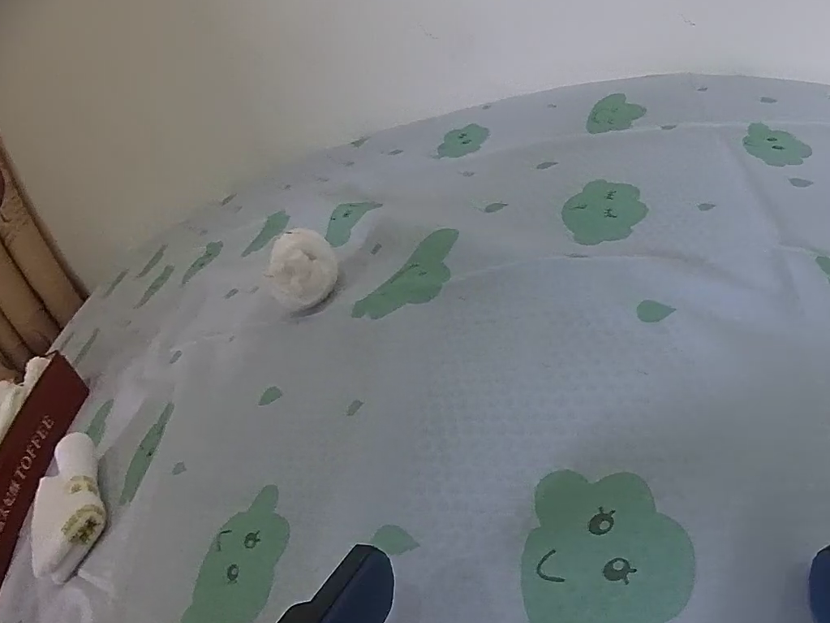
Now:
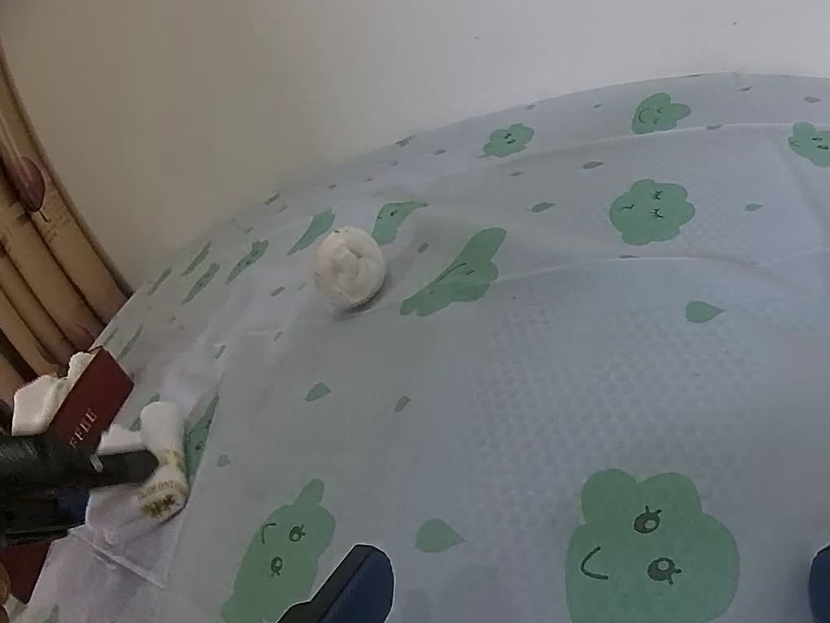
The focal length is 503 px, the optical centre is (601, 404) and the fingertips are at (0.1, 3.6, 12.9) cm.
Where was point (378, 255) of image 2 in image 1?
[331, 257]
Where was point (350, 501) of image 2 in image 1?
[305, 507]
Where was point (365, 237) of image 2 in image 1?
[318, 239]
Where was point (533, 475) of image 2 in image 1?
[482, 478]
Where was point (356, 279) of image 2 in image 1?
[308, 281]
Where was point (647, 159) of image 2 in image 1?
[600, 159]
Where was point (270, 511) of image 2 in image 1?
[225, 518]
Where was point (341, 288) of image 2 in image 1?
[293, 291]
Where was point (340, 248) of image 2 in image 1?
[292, 250]
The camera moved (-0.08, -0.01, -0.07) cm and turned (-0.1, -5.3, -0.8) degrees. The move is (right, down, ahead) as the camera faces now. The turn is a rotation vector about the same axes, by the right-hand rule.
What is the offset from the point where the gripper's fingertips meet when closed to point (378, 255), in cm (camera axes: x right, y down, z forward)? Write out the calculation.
Same point in image 1: (331, 257)
Lens distortion: too large to triangulate
Depth: about 24.5 cm
Right of the camera: about -12.1 cm
Down from the camera: about -8.0 cm
Offset = (right, down, depth) - fingertips = (-12.1, -8.0, 24.5) - (0.1, 3.6, 12.9) = (-12.2, -11.6, 11.6) cm
Between the fingers? no
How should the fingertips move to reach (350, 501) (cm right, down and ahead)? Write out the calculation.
Same point in image 1: (305, 507)
Lens distortion: too large to triangulate
Depth: about 16.2 cm
Right of the camera: about -9.0 cm
Down from the camera: about 3.5 cm
Offset = (right, down, depth) - fingertips = (-9.0, 3.5, 16.2) - (0.1, 3.6, 12.9) = (-9.1, -0.1, 3.3) cm
Between the fingers? no
